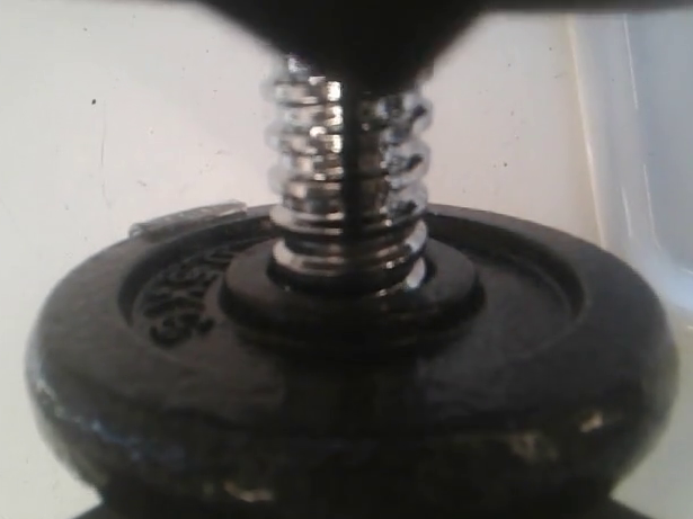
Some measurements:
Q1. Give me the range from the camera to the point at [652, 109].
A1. The point at [652, 109] is at a depth of 0.170 metres.

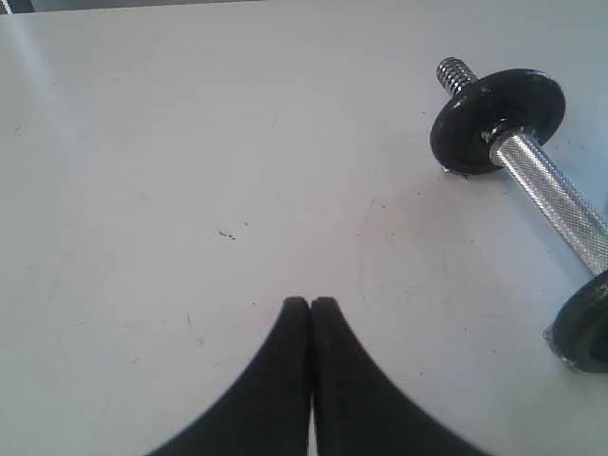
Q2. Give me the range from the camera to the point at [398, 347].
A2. The point at [398, 347] is at a depth of 0.254 metres.

